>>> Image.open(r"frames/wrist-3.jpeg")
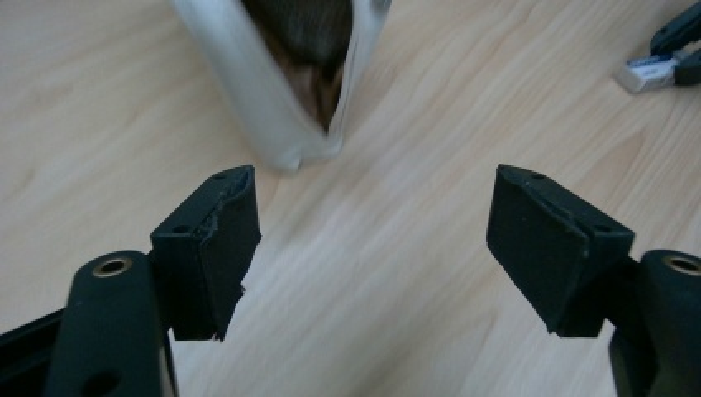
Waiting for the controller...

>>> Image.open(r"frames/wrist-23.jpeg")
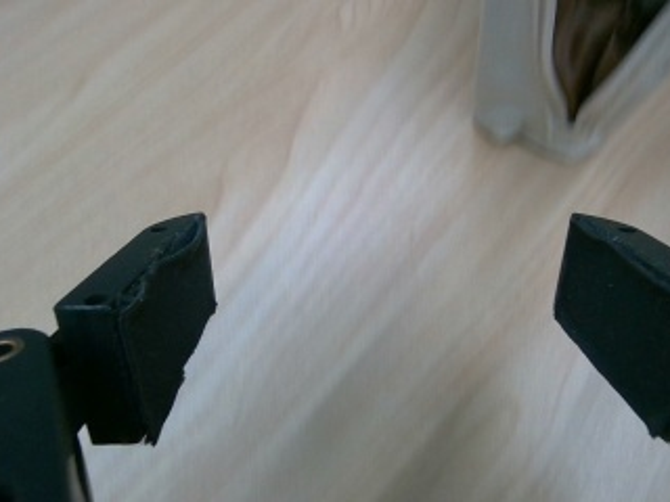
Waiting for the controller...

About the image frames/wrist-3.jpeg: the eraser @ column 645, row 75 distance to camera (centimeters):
21.6
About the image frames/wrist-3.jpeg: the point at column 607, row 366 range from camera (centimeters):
13.8
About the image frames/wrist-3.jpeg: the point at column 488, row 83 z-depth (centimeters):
23.3
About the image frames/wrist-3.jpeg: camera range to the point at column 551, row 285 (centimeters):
8.0
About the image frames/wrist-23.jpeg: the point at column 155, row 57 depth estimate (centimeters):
21.9
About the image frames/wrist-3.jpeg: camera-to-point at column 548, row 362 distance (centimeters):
14.0
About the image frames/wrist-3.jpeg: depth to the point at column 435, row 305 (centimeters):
15.4
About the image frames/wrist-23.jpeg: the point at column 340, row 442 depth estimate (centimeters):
13.0
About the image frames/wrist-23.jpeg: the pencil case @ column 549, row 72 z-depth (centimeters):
16.8
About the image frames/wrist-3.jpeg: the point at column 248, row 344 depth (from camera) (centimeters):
14.7
